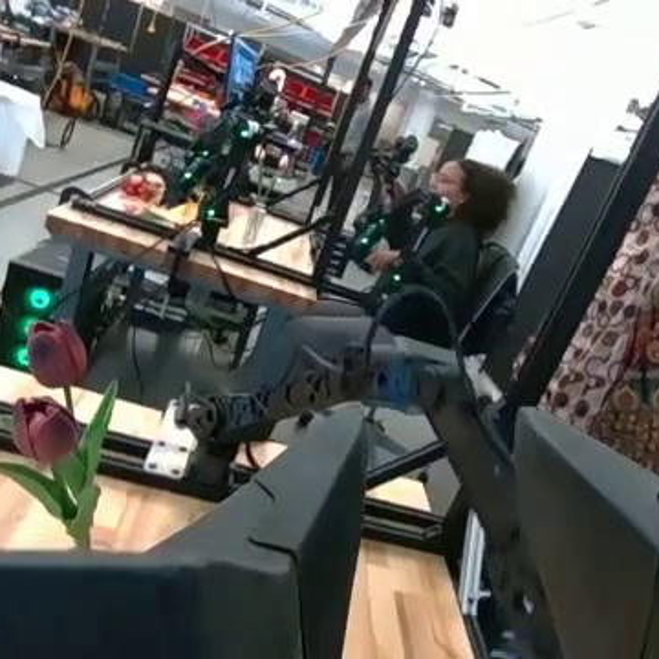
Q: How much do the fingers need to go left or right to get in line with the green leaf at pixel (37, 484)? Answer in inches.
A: Left: 9.9 in.
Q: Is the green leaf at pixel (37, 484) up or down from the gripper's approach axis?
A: Down.
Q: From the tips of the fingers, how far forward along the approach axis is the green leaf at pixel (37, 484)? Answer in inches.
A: Approx. 9.5 in.
